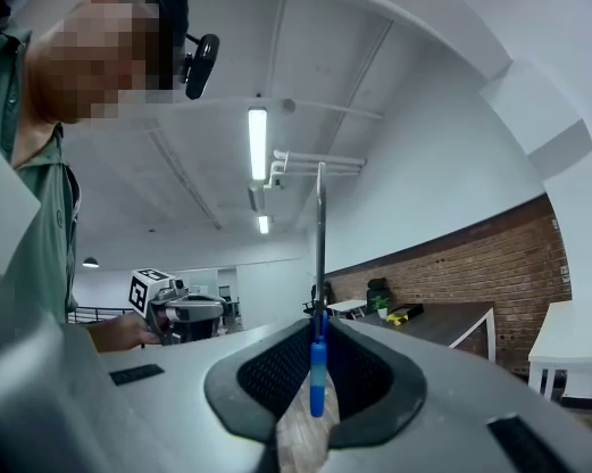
Of pixel 419,230 and pixel 217,200, the camera is farther from pixel 217,200.
Of pixel 441,223 and pixel 221,266, the camera is farther from pixel 221,266.
Of pixel 392,200 and pixel 194,173, the camera is farther from pixel 194,173.
The estimated depth of pixel 301,179 from the camera is 10.7 ft.
